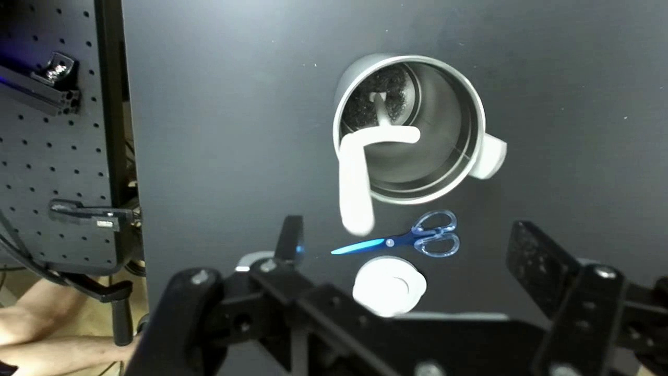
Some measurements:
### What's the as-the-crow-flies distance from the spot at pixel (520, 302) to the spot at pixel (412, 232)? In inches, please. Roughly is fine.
7 inches.

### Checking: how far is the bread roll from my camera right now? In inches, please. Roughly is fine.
I don't see the bread roll anywhere in the frame.

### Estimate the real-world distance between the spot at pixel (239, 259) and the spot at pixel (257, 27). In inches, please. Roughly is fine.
11 inches.

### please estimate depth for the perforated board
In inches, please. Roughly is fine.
18 inches.

